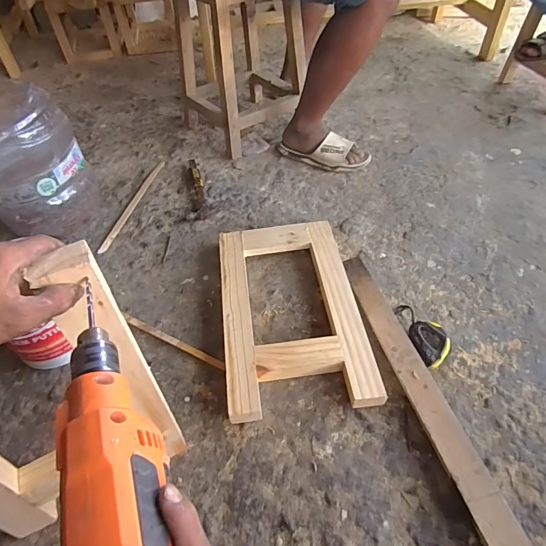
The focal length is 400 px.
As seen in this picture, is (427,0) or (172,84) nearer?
(172,84)

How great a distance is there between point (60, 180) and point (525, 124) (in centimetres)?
136.7

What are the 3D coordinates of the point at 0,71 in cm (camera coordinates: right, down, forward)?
(-133.9, -99.2, 186.6)

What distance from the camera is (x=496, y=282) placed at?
2.846 ft

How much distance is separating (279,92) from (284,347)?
3.135 ft

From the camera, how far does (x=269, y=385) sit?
28.89 inches

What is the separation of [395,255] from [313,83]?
50.7 cm

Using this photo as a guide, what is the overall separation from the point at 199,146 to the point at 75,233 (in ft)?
1.612

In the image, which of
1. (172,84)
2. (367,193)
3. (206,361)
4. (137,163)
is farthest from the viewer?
(172,84)

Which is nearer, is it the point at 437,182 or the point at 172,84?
the point at 437,182

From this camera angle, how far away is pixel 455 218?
3.280ft

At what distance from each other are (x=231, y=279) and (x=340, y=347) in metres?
0.267

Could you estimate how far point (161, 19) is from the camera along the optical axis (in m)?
2.177

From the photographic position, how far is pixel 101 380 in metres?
0.271

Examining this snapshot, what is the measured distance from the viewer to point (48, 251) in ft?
1.163

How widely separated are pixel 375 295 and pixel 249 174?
557mm

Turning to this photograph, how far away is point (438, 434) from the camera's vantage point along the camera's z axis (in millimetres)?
639

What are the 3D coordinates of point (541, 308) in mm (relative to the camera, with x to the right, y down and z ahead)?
(529, 69, 813)

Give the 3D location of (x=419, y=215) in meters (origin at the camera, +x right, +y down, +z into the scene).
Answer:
(0.368, -0.146, 1.010)

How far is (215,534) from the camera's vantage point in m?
0.594

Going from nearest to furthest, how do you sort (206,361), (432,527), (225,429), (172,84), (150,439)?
1. (150,439)
2. (432,527)
3. (225,429)
4. (206,361)
5. (172,84)

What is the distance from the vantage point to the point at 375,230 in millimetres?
977

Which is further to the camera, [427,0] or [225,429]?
[427,0]
